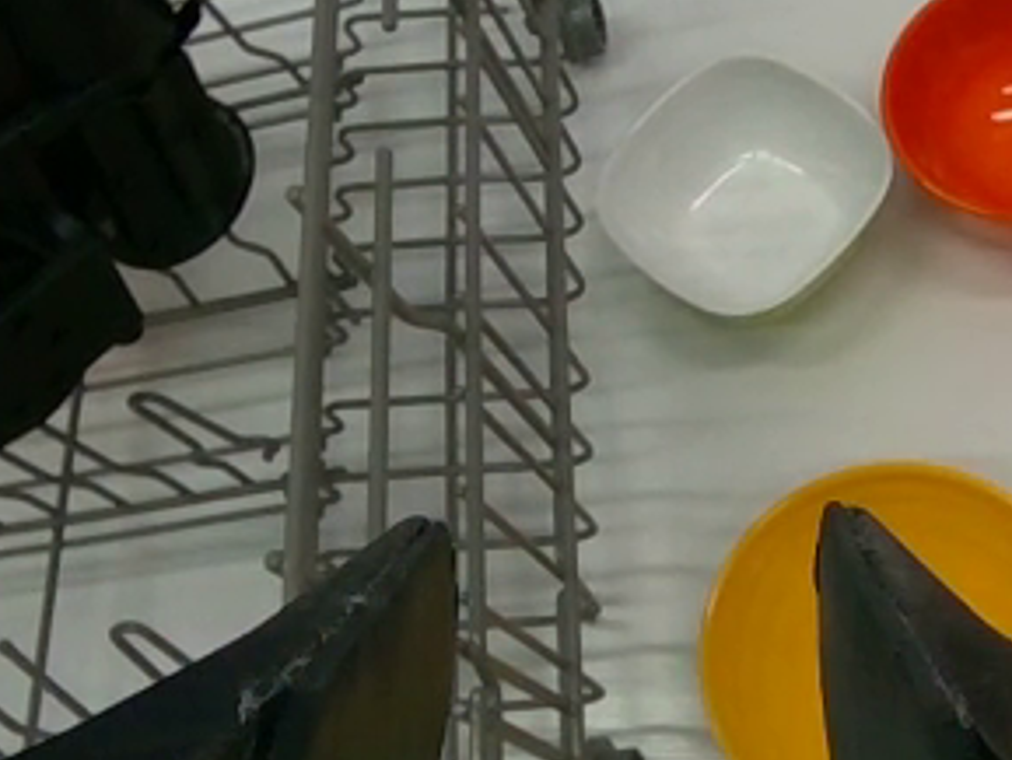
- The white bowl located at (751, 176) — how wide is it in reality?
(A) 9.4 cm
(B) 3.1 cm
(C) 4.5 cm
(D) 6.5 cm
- (A) 9.4 cm
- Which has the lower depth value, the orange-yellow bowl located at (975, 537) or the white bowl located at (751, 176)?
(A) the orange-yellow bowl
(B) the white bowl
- (A) the orange-yellow bowl
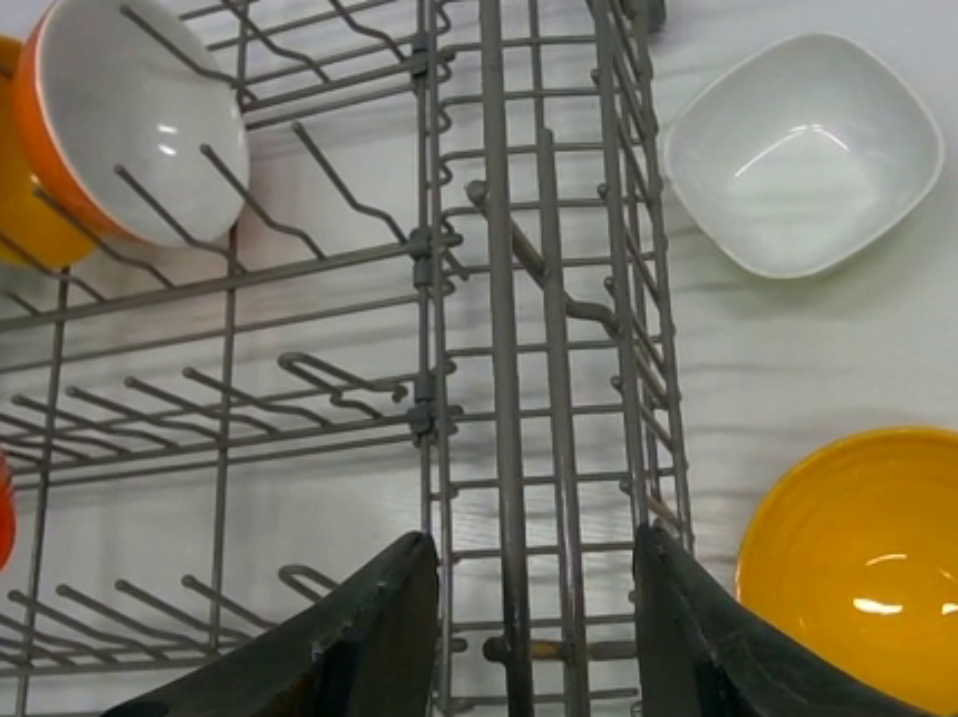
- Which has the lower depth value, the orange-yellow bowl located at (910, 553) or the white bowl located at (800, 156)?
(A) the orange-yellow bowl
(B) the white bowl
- (A) the orange-yellow bowl
